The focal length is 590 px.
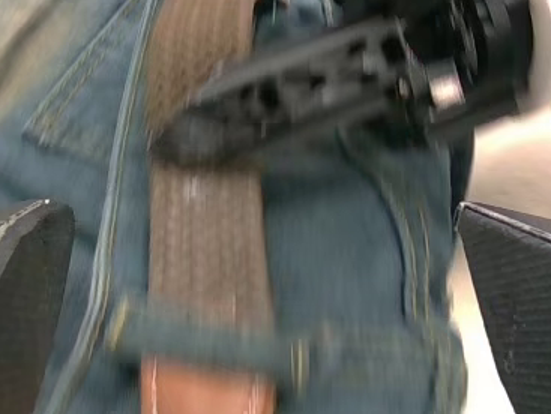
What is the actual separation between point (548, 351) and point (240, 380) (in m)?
0.10

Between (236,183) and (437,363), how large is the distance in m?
0.09

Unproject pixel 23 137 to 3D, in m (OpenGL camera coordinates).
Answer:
(-0.094, 0.026, -0.214)

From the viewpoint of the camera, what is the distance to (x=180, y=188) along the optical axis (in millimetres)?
190

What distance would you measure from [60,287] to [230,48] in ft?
0.43

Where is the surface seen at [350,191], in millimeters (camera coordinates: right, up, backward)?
(27, 6, -217)

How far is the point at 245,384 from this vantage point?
165 mm

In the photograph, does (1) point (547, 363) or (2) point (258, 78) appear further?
(2) point (258, 78)

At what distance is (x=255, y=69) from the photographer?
177mm

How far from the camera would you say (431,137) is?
18.0cm

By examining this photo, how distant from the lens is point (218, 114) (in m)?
0.18

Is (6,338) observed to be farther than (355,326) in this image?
No

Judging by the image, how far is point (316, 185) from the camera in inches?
8.37

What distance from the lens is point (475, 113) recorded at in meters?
0.17

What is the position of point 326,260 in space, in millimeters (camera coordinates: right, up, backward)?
(17, -18, -202)

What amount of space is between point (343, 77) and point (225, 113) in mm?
37

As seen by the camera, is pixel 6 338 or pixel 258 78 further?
pixel 258 78

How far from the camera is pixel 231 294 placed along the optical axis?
6.97 inches

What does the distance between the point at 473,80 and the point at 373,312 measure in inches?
3.11

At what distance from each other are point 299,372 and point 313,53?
95 millimetres

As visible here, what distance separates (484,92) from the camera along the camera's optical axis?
17.0 cm
